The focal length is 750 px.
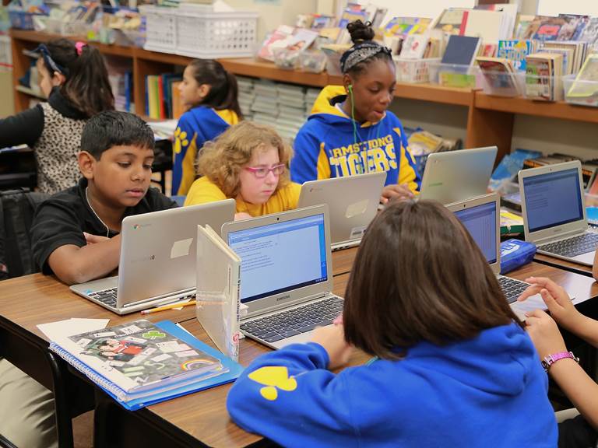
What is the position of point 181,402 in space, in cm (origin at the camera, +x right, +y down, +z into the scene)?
(-22, 33, 141)

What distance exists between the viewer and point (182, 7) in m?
4.55

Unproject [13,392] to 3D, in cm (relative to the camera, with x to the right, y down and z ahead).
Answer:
(-78, 46, 206)

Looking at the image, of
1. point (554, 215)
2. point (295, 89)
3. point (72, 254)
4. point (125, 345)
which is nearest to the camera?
point (125, 345)

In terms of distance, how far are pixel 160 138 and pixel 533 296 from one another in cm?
252

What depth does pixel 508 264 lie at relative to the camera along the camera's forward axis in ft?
7.48

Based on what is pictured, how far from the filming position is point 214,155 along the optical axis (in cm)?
241

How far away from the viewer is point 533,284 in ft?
6.25

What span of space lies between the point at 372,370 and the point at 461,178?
158 cm

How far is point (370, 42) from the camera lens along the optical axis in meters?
2.96

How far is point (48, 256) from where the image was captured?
2016 millimetres

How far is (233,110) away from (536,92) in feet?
4.79

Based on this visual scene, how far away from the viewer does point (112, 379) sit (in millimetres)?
1406

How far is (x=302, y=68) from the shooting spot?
4148 millimetres

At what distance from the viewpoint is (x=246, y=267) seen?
177cm

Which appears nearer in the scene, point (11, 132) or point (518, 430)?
point (518, 430)

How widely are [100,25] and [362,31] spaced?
10.1ft

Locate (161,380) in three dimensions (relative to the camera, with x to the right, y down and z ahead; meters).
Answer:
(-0.26, 0.29, 1.41)

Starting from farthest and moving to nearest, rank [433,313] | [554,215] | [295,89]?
[295,89]
[554,215]
[433,313]

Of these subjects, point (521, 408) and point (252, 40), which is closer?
point (521, 408)

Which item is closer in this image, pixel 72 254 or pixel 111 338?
pixel 111 338

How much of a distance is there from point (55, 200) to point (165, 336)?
28.6 inches

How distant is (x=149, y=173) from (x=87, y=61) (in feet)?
5.10
